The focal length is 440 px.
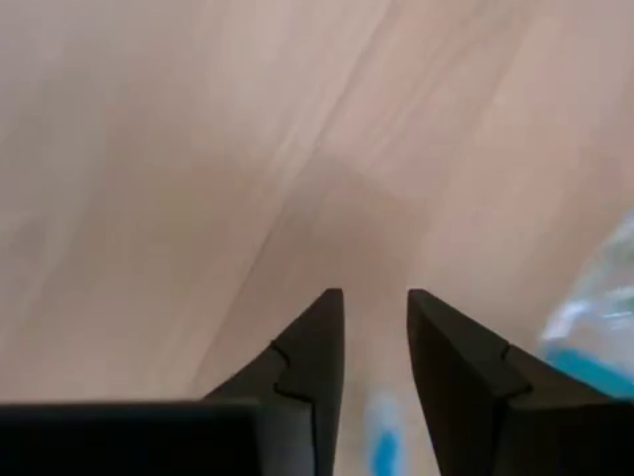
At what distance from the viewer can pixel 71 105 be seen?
0.113 metres

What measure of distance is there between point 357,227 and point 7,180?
9.3 cm

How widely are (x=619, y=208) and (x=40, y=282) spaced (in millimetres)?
193

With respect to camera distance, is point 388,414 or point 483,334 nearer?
point 483,334

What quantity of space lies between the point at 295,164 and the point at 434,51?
0.056m

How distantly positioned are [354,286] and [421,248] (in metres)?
0.026

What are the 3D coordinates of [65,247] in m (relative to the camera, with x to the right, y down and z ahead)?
(-0.066, 0.002, 0.117)

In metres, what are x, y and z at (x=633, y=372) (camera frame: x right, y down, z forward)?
(0.133, 0.056, 0.174)

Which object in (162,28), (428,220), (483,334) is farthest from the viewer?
(428,220)

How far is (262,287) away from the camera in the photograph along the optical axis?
0.428ft

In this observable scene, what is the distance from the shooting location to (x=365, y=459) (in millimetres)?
147

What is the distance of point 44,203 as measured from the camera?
115 mm

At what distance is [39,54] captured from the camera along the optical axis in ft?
0.359

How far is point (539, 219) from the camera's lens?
5.90 inches

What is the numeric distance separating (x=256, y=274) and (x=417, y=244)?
0.172ft

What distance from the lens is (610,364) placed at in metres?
0.169

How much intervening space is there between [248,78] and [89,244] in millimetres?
62

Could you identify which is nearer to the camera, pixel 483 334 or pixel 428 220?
pixel 483 334

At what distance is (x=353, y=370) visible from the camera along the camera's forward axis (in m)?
0.141

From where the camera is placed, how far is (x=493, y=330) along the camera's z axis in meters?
0.152

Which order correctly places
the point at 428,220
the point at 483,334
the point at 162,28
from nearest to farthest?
the point at 483,334 < the point at 162,28 < the point at 428,220

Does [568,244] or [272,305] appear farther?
[568,244]

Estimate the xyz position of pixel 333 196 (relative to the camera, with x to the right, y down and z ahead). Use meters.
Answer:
(0.005, -0.013, 0.131)
